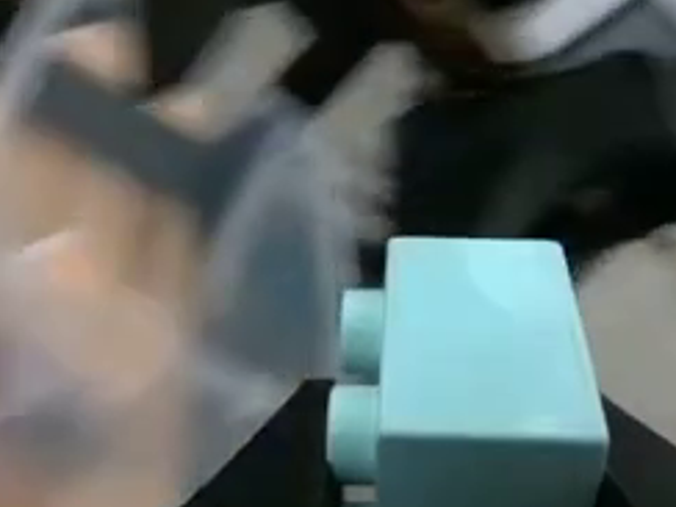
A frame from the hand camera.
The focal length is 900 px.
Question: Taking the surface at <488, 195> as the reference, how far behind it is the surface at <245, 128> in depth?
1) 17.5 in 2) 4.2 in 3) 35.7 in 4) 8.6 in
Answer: 1

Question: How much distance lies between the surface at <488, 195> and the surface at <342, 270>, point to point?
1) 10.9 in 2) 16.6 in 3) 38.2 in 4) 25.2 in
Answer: 1

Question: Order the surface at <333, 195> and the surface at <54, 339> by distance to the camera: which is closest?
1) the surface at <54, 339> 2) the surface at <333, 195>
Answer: 1

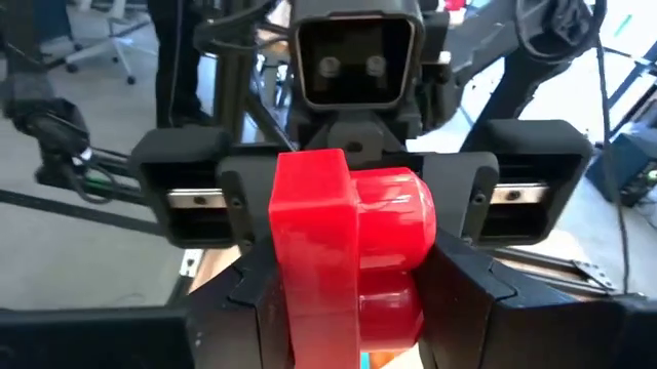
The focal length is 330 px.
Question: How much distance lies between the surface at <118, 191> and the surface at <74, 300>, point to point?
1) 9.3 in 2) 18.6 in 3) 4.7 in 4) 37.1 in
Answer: 4

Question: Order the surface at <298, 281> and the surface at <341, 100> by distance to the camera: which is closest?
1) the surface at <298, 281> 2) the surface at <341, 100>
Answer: 1

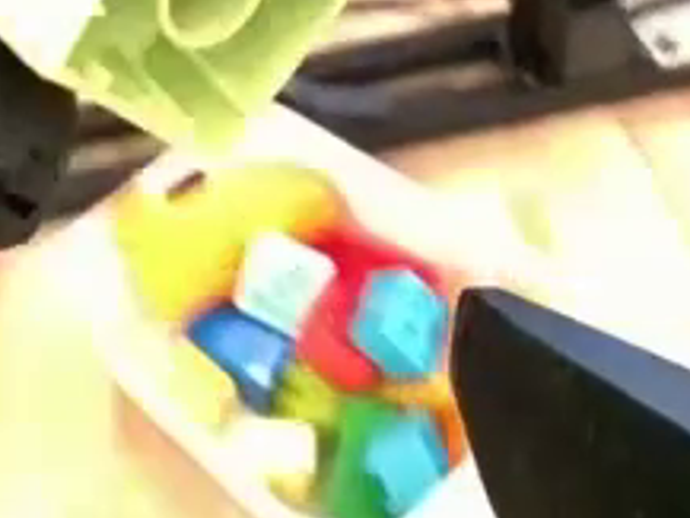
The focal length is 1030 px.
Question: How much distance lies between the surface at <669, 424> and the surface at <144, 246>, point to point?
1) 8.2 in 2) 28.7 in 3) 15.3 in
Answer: 3

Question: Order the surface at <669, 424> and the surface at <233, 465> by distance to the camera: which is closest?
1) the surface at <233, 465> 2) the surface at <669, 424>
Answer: 2

